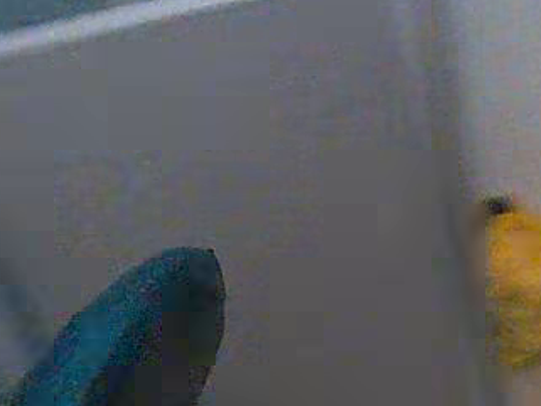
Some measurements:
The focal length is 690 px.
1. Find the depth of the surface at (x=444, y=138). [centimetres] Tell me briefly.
Approximately 81.2 centimetres.
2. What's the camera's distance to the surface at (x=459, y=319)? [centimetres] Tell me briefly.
Estimated at 90.3 centimetres.
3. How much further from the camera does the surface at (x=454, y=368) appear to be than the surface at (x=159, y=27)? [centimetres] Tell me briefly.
14.6 centimetres more distance.
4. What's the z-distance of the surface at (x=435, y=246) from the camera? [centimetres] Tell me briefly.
The surface at (x=435, y=246) sits about 86.7 centimetres away.
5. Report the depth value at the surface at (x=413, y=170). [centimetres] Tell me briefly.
I'd estimate 83.0 centimetres.
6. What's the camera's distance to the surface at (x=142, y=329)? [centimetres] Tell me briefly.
The surface at (x=142, y=329) sits about 7.9 centimetres away.
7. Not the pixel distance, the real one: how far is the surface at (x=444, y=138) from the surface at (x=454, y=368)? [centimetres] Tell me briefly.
They're about 33.9 centimetres apart.
